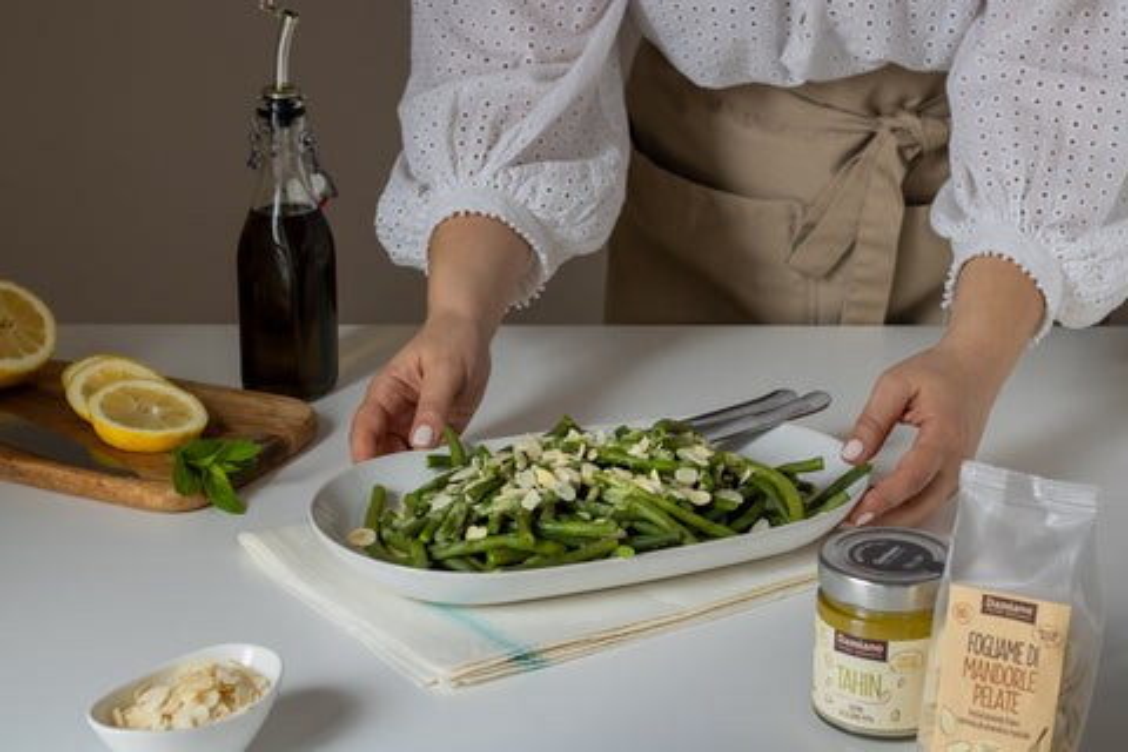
Operator: What distance is the white oval plate from the camera at?
Robot: 4.6 feet
Operator: Depth-wise, which is further back, the glass jar of tahini or pixel (238, 515)?
Robot: Pixel (238, 515)
Operator: Say the depth of the striped cloth napkin.
Robot: 4.6 feet
Operator: Please report the distance between the lens and pixel (842, 290).
Robot: 6.7 feet
Operator: Is pixel (703, 170) more distant from the camera than 10 feet? Reply YES or NO.
Robot: NO
Operator: In this picture, how far from the camera is pixel (638, 565)?
Robot: 4.6 feet
